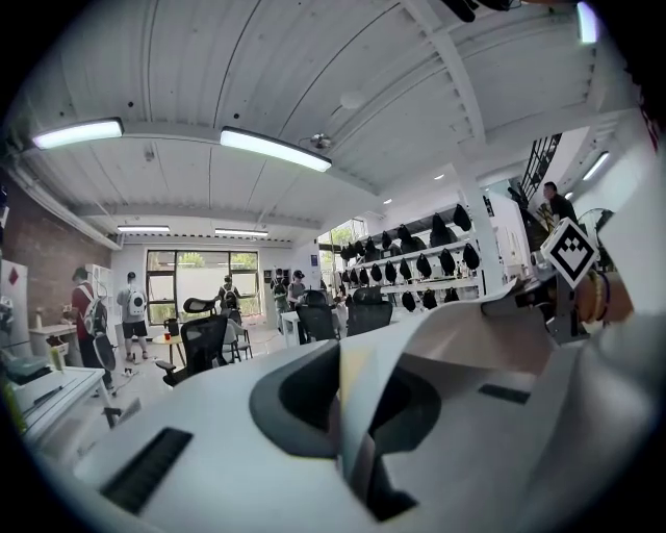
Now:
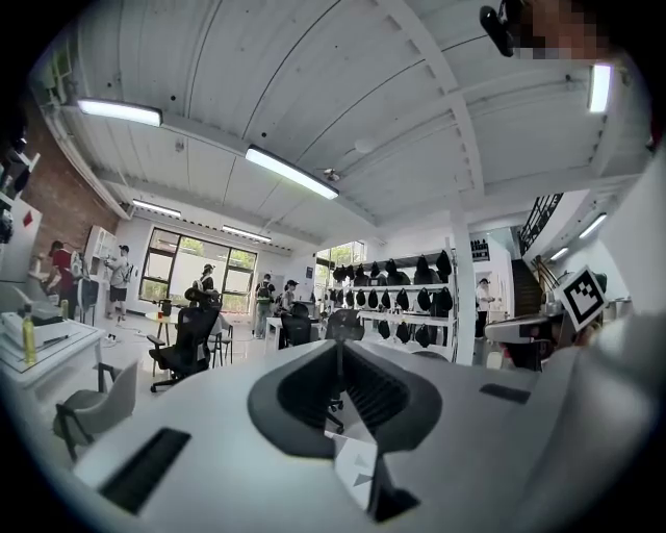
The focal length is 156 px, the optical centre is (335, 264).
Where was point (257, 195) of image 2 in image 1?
[243, 187]
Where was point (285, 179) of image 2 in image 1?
[270, 162]
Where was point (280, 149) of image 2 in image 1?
[257, 128]
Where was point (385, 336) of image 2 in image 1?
[411, 309]
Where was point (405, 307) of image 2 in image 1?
[427, 274]
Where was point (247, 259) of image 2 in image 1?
[249, 260]
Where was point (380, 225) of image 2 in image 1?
[380, 193]
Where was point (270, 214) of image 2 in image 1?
[261, 206]
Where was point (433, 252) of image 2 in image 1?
[447, 208]
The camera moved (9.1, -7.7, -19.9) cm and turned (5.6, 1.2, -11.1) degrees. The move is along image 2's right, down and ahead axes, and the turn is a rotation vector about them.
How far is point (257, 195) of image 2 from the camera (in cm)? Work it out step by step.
Same point in image 1: (243, 187)
Lens distortion: too large to triangulate
Estimated depth ~ 250.1 cm
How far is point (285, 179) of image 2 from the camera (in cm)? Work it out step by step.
Same point in image 1: (270, 162)
Lens distortion: too large to triangulate
Estimated depth ~ 212.8 cm
